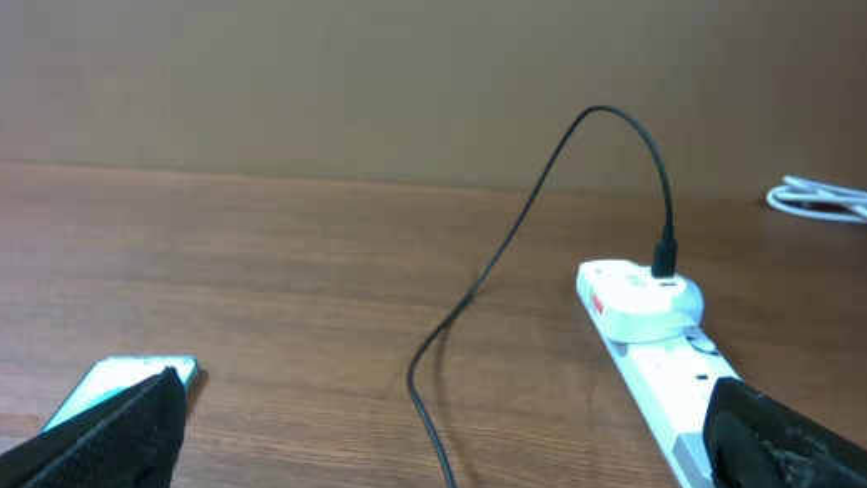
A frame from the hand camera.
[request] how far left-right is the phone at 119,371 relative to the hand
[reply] left 8.3 in
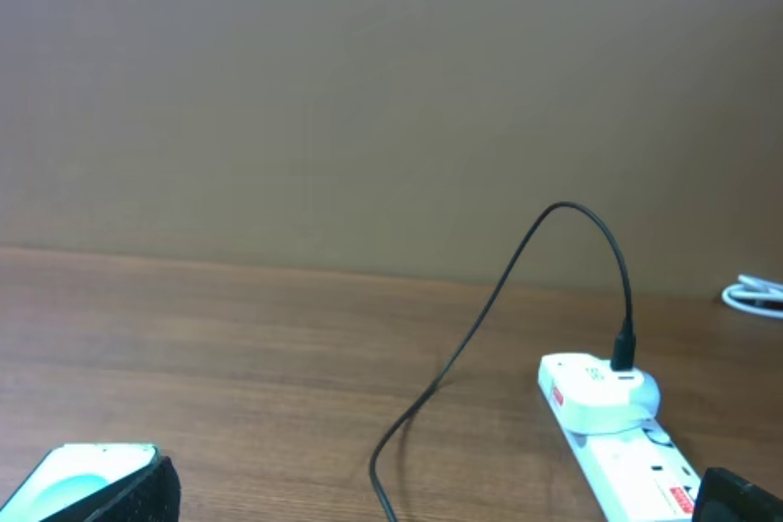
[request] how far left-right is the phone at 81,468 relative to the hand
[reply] left 8.7 in
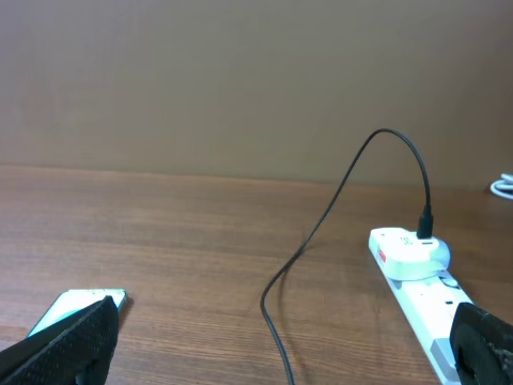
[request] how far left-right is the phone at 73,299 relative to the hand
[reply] left 8.3 in
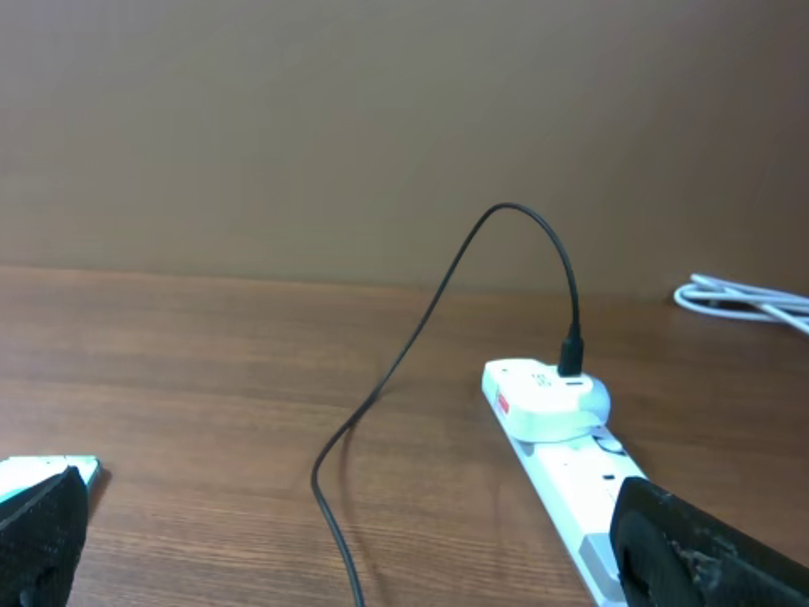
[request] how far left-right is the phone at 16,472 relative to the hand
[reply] left 8.3 in
